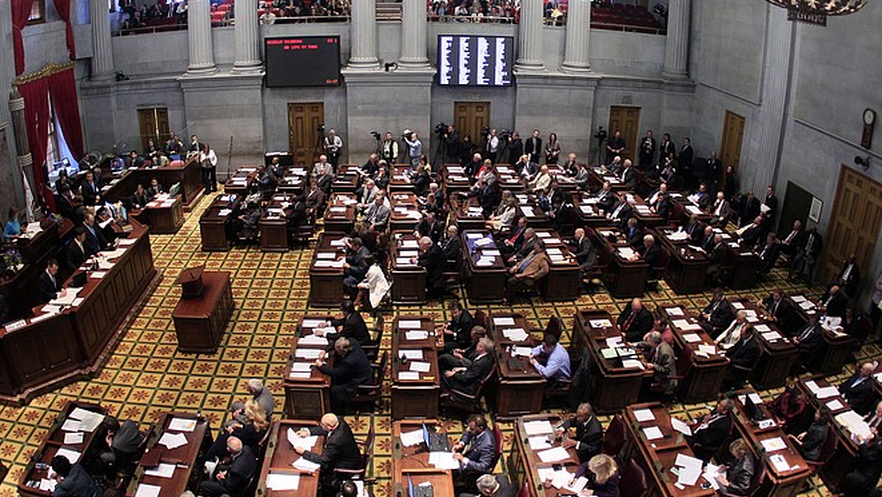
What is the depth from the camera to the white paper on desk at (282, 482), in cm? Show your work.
Edge pixels: (265, 481), (299, 483)
Real size parallel to the image plane ≈ 32.5 cm
Size in pixels = √((299 - 265)² + (483 - 481)²) = 34 px
Focal length ≈ 690 px
Depth = focal length · real size / size in pixels = 690 · 32.5 / 34 = 659.6 cm
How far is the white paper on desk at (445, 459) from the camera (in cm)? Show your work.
Edge pixels: (428, 461), (458, 461)
Real size parallel to the image plane ≈ 30.1 cm
Size in pixels = 458 - 428 = 30 px
Depth = focal length · real size / size in pixels = 690 · 30.1 / 30 = 692.3 cm
